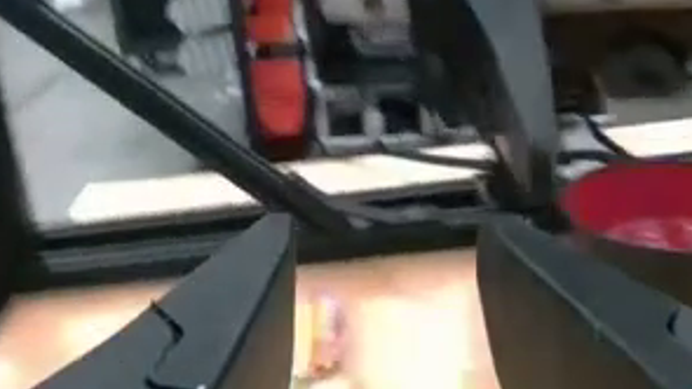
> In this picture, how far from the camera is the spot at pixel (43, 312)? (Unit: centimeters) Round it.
50 cm.
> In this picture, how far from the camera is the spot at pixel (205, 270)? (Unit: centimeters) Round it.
9 cm.
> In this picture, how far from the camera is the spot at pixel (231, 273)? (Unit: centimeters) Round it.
8 cm.
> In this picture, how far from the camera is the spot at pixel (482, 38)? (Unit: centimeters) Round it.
16 cm.
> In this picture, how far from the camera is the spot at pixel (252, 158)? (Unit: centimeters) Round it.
49 cm.
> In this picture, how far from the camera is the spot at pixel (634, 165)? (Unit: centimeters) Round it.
46 cm.
